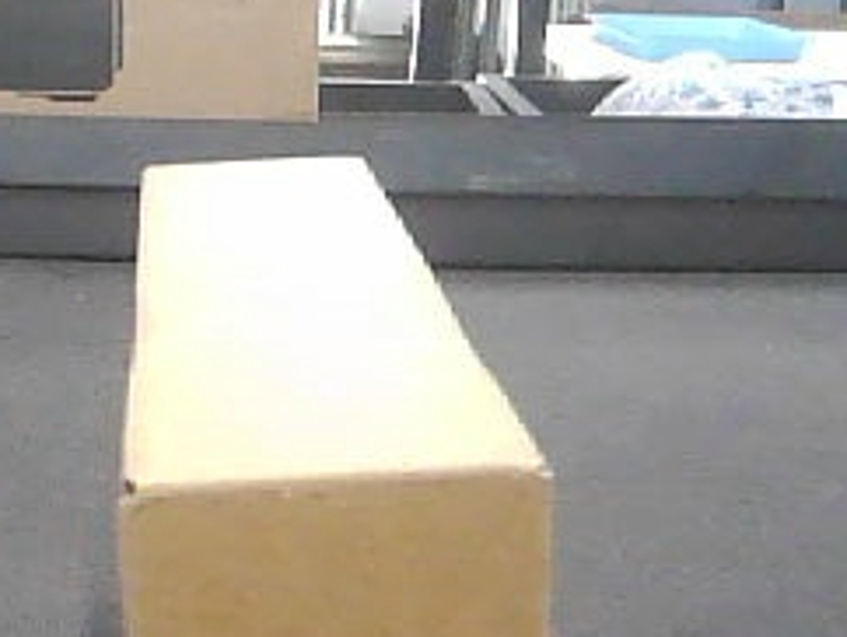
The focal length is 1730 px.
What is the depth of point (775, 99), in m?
1.649
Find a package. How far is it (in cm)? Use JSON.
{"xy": [323, 572], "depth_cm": 22.2}
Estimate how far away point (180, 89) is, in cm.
93.9
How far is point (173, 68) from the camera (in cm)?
93.5
